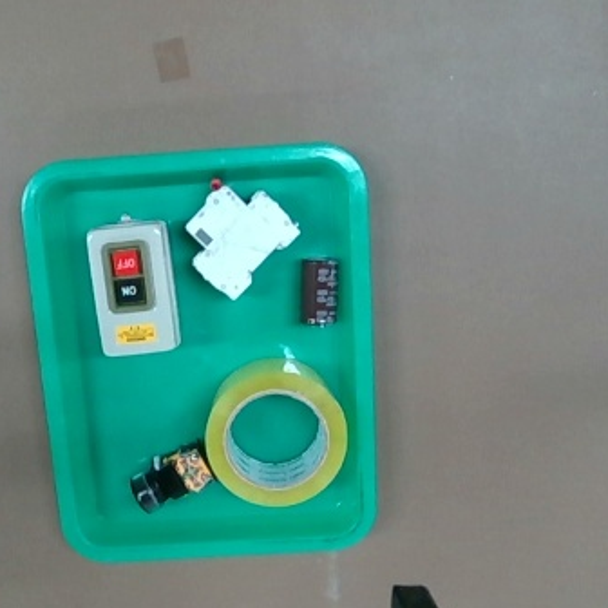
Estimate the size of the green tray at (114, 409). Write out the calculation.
True size ≈ 33.0 cm
Edges: (191, 153), (216, 554)
Size in pixels = √((216 − 191)² + (554 − 153)²) = 402 px
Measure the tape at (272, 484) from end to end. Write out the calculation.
True size ≈ 11.7 cm
Edges: (275, 359), (275, 505)
Size in pixels = 505 − 359 = 146 px
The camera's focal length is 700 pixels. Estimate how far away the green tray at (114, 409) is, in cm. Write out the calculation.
Distance = focal length × true size ÷ size in pixels = 700 × 33.0 ÷ 402 = 57.5 cm
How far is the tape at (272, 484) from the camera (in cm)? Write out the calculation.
Distance = focal length × true size ÷ size in pixels = 700 × 11.7 ÷ 146 = 56.1 cm
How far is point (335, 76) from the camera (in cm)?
53.1
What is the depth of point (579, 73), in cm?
52.9
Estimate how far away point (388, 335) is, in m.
0.575
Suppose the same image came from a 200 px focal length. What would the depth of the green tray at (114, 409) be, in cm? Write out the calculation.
Distance = focal length × true size ÷ size in pixels = 200 × 33.0 ÷ 402 = 16.4 cm
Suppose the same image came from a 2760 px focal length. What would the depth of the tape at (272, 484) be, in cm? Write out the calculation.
Distance = focal length × true size ÷ size in pixels = 2760 × 11.7 ÷ 146 = 221.2 cm
